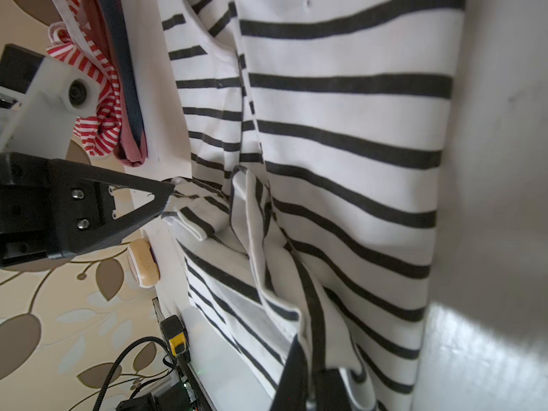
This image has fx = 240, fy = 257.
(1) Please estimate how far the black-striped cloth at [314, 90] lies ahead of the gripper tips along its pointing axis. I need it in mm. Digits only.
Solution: 31
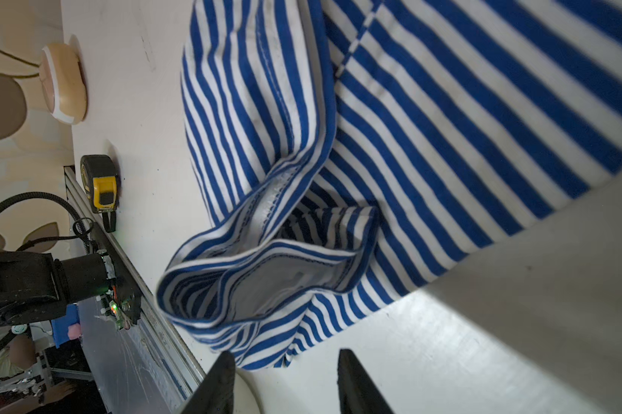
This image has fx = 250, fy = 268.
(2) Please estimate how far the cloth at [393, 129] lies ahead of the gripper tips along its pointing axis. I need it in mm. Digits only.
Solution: 45
